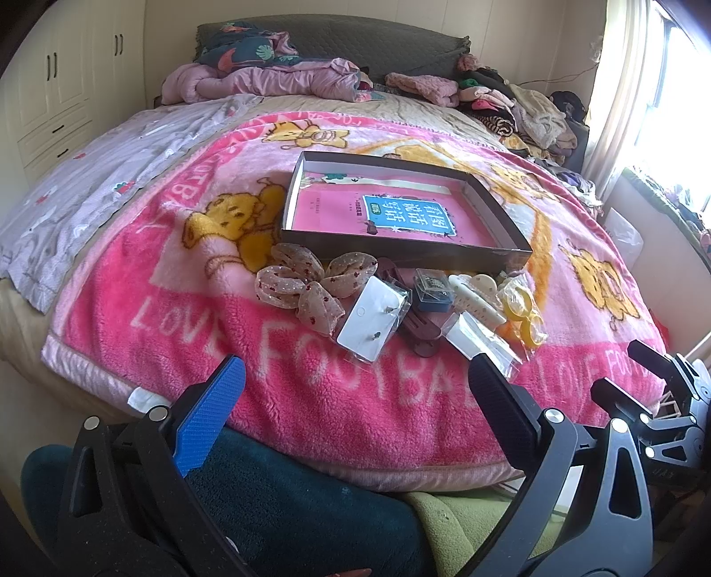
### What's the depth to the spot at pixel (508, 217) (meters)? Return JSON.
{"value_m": 0.35}

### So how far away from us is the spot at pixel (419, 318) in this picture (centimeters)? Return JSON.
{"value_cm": 25}

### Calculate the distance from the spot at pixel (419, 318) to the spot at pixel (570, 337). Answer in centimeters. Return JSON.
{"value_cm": 22}

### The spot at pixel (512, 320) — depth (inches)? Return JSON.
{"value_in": 10}

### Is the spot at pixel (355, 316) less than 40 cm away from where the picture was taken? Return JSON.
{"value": true}

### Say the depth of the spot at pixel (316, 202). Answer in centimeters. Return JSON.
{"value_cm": 36}

